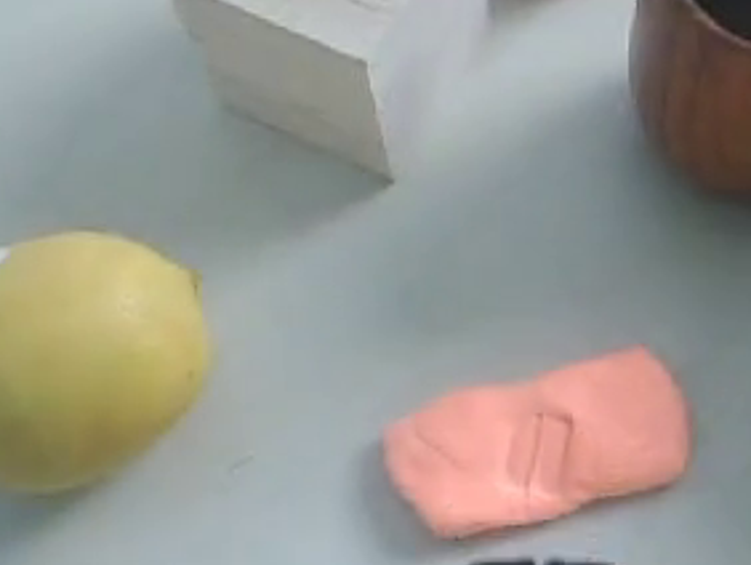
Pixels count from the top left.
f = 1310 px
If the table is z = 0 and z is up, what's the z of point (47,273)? 55 millimetres.
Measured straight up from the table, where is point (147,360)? 45 millimetres.
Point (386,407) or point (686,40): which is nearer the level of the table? Point (386,407).
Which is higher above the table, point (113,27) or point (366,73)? Point (366,73).
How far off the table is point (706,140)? 44 millimetres.
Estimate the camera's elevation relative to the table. 335 millimetres.
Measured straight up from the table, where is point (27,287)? 57 millimetres.
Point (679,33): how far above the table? 70 millimetres.
